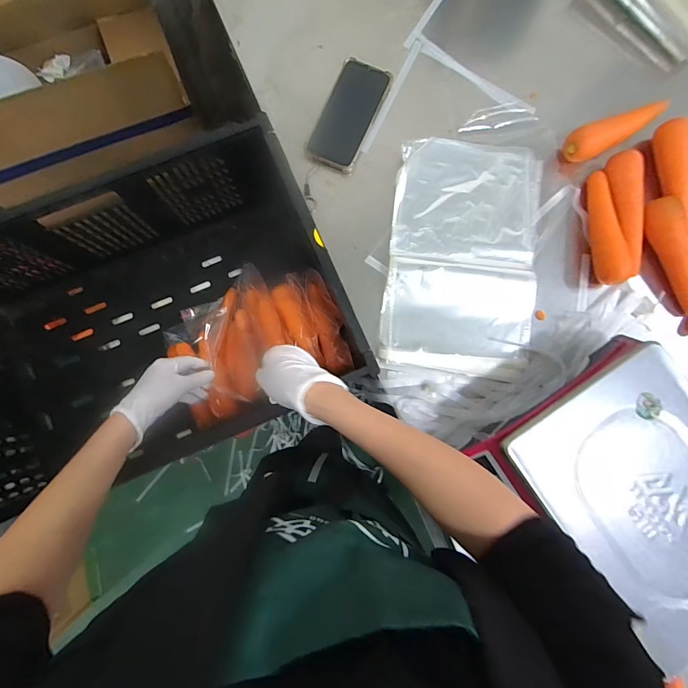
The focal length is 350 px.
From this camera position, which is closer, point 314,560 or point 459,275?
point 314,560

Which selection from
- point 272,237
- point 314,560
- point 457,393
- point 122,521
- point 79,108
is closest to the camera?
point 314,560

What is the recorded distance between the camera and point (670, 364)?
416mm

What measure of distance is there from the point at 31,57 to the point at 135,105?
0.304 metres

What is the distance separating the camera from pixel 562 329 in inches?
20.42

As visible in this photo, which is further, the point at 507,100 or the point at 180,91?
the point at 180,91

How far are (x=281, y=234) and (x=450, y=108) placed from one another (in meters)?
0.339

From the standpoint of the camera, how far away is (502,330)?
512 millimetres

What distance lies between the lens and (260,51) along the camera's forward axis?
0.547 meters

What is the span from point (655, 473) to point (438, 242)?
37.4 cm

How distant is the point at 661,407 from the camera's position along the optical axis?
40.8 cm

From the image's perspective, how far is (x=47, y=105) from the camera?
763 millimetres

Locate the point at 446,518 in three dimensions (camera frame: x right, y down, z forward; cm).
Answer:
(8.6, 14.6, 30.2)

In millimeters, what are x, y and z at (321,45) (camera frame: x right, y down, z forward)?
(-36, -465, 544)

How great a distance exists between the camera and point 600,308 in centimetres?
52.7

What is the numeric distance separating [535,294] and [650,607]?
375 millimetres

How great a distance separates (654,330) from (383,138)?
49.1 centimetres

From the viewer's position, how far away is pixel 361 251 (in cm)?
52.1

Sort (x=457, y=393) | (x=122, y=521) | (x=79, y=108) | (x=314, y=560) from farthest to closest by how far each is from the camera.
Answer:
1. (x=122, y=521)
2. (x=79, y=108)
3. (x=457, y=393)
4. (x=314, y=560)

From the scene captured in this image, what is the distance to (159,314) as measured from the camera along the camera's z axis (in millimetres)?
665

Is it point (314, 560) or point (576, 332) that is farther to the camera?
point (576, 332)

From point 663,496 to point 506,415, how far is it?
17.4 centimetres

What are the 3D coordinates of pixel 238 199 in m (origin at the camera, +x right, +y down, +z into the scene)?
(-0.197, -0.268, 0.645)
